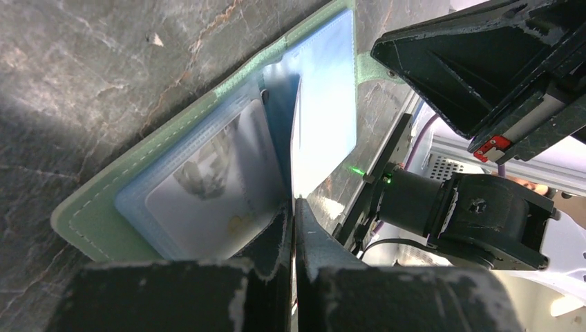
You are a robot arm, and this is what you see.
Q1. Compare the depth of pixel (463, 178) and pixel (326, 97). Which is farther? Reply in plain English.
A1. Probably pixel (463, 178).

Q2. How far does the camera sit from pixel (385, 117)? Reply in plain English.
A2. That's 299 mm.

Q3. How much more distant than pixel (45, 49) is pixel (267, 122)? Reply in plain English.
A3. My estimate is 58 mm.

